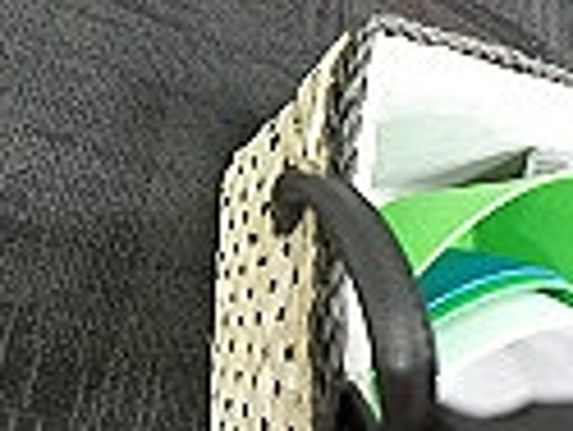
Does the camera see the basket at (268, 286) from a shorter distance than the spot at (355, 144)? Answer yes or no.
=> No
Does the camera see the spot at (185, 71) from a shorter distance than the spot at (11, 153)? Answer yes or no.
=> No
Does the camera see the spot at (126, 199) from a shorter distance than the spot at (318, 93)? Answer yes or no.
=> No
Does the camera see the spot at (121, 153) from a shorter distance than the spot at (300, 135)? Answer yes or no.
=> No
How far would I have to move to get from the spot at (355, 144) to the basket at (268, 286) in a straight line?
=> 3.1 inches
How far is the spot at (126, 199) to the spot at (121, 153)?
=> 1.3 inches
